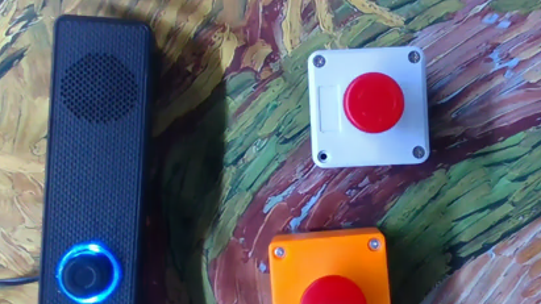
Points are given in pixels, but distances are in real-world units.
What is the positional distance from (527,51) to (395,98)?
0.490 feet

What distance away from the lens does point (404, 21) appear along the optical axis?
41.8 centimetres

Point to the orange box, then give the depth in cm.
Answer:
(328, 295), 33.4 cm

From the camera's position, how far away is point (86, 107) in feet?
1.24

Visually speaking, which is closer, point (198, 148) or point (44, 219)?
point (44, 219)

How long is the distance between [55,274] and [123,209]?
55 mm

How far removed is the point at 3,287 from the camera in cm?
43.6

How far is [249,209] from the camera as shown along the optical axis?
0.43m

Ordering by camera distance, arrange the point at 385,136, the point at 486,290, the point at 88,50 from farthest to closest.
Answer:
the point at 486,290, the point at 88,50, the point at 385,136

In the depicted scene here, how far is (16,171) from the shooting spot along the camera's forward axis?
0.44m

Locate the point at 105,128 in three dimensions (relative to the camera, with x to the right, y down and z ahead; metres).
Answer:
(-0.100, -0.015, 0.378)

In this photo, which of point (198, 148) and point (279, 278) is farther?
point (198, 148)

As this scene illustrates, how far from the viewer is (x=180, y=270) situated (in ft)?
1.40

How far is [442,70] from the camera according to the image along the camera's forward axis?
41.6 centimetres

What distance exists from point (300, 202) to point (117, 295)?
13.4 cm

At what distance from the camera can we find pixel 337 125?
1.162ft

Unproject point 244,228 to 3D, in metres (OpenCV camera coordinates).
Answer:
(-0.019, 0.054, 0.426)

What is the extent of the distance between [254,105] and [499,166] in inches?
7.09
